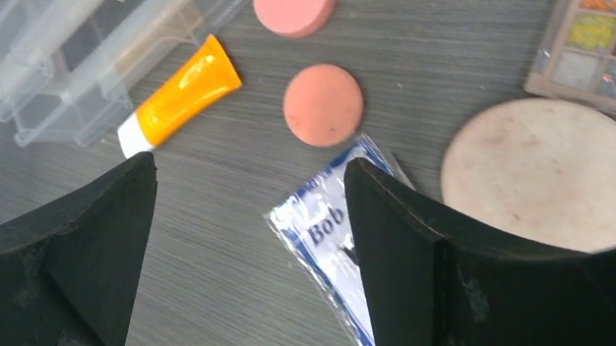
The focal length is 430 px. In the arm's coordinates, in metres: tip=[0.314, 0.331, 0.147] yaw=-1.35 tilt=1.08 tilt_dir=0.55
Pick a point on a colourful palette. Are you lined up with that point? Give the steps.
Colourful palette: at (608, 55)
Where the gripper would land if it went straight down: (365, 165)
Gap right in the picture ≈ 0.121 m
Gap up in the picture ≈ 0.052 m
Picture right, in the arm's axes = (cos(yaw), sin(yaw)) = (cos(-1.35), sin(-1.35)) = (0.219, -0.976)
Picture up, in the arm's axes = (-sin(yaw), cos(yaw)) = (0.976, 0.219)
Move = gap right · picture right + gap up · picture up = 0.121 · (0.219, -0.976) + 0.052 · (0.976, 0.219) = (0.077, -0.107) m
New position = tip + move = (0.314, 0.331) + (0.077, -0.107) = (0.391, 0.224) m
Length of the move = √(0.077² + (-0.107)²) = 0.132 m
Lined up (within 0.02 m)? 0.132 ≥ 0.02, so no
